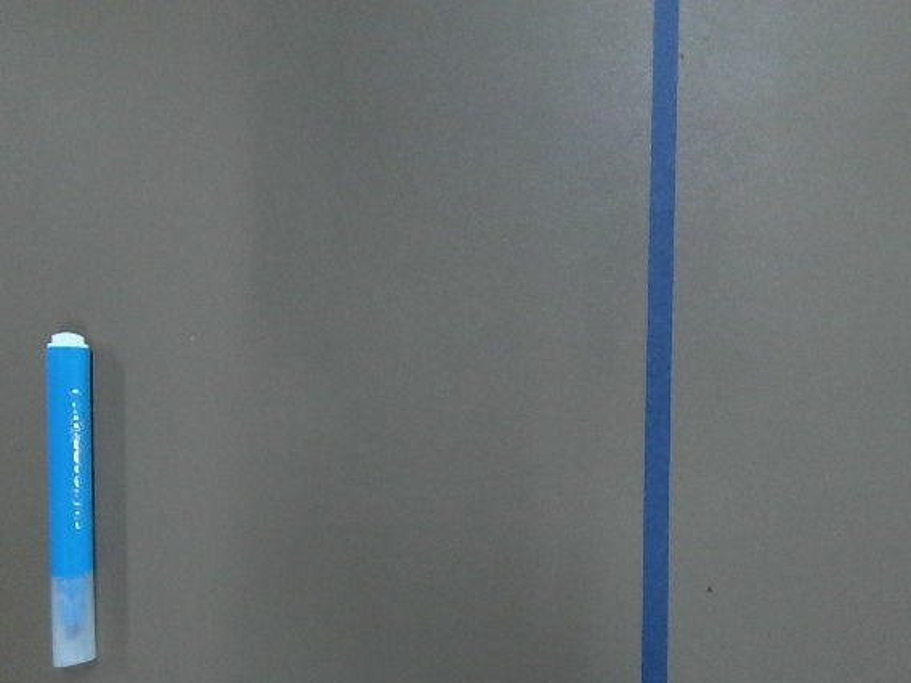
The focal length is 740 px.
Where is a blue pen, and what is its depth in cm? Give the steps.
Position in the image: (72, 499)
Opposite edges: (68, 332), (73, 666)
Apparent size = √((73 − 68)² + (666 − 332)²) = 334 px
True size ≈ 13.5 cm
Distance = focal length × true size ÷ apparent size = 740 × 13.5 ÷ 334 = 29.9 cm
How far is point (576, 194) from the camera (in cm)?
30.3
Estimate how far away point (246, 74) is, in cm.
31.4
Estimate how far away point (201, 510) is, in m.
0.306
